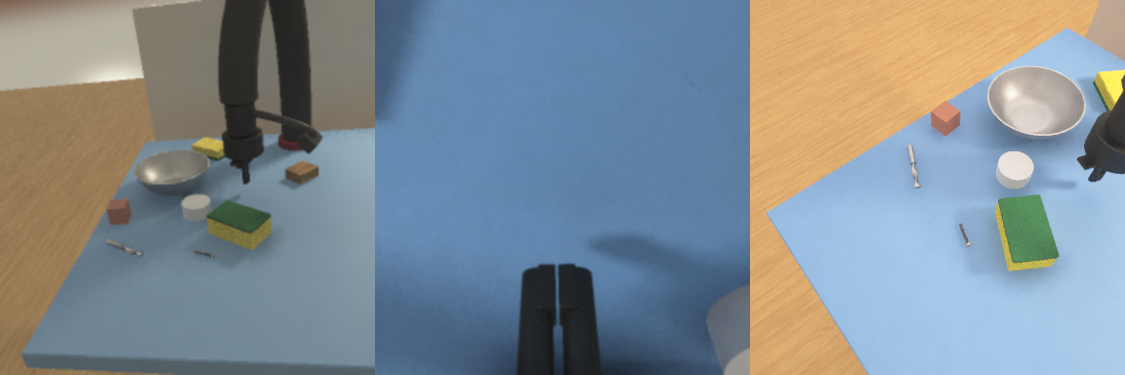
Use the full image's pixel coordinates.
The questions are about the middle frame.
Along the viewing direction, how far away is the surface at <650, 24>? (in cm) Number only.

11.2

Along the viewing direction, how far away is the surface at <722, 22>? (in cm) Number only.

11.2

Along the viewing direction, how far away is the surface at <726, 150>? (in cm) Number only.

14.1

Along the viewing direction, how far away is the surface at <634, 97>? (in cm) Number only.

12.6

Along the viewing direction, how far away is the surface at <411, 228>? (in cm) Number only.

15.9

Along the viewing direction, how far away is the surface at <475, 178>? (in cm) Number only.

14.4

